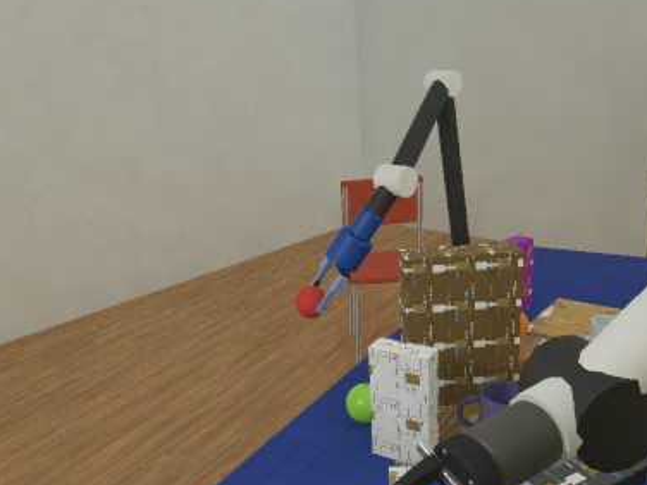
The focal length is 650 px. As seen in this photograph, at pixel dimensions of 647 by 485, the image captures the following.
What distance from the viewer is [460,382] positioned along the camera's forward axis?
113.3cm

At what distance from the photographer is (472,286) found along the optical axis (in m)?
1.085

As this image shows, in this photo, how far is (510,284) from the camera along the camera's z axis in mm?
1087

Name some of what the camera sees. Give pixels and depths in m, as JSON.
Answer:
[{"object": "book", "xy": [566, 319], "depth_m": 1.456}, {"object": "box", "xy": [463, 312], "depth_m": 1.097}]

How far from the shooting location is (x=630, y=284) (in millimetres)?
1662

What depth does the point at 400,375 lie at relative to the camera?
951 millimetres

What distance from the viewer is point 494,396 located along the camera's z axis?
1.058 m
